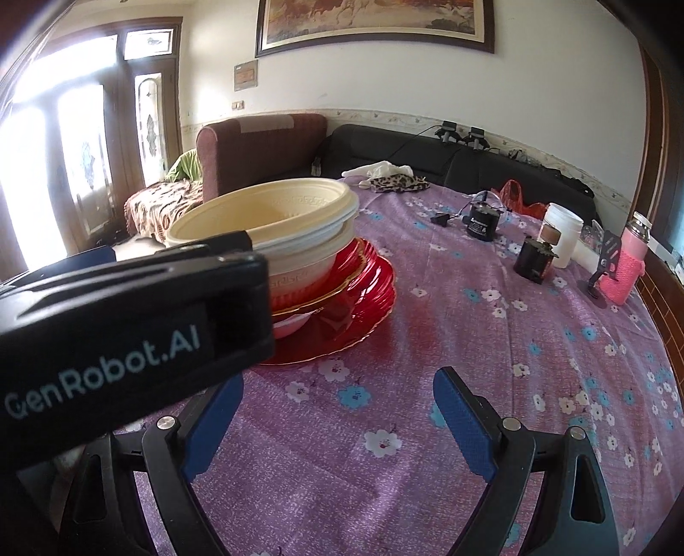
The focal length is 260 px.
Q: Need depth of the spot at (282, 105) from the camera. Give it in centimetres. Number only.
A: 175.4
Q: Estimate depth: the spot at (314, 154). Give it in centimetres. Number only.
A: 164.5
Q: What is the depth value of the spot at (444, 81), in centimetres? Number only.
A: 114.9
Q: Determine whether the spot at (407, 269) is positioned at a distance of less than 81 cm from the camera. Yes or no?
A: Yes
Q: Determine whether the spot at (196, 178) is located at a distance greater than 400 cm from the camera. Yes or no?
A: No
